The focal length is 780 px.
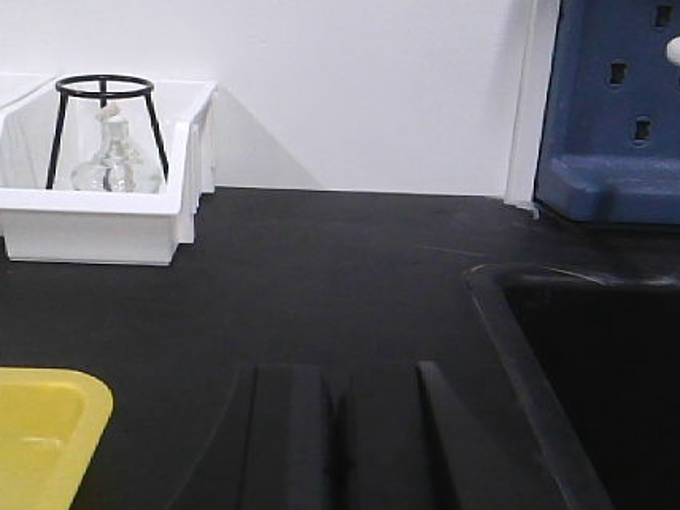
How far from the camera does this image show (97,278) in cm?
60.1

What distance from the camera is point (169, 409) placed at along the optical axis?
0.449m

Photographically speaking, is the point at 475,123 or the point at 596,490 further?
the point at 475,123

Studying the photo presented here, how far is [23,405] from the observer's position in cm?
41.1

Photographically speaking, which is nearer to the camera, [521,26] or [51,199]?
[51,199]

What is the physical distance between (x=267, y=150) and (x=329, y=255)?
19.2cm

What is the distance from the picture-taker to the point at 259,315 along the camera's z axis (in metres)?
0.561

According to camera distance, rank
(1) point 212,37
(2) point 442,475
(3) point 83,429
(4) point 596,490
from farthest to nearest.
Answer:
(1) point 212,37
(4) point 596,490
(3) point 83,429
(2) point 442,475

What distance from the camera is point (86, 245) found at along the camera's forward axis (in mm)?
616

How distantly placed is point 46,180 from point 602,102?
20.78 inches

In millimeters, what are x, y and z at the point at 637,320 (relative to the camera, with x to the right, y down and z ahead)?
(245, 53, 653)

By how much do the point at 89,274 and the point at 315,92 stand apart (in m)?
0.306

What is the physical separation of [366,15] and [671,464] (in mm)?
494

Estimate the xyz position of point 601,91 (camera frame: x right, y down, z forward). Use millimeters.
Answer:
(258, -162, 772)

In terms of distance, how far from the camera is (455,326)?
0.560 meters

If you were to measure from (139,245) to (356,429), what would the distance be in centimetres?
54.3

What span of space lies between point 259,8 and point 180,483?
507 millimetres

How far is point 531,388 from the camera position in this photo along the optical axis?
1.601 feet

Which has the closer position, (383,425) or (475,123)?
(383,425)

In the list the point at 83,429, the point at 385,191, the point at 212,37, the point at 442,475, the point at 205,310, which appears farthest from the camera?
the point at 385,191

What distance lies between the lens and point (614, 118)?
0.783m

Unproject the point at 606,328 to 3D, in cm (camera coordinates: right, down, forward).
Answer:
(21.9, 6.0, 65.3)

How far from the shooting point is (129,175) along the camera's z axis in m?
0.689
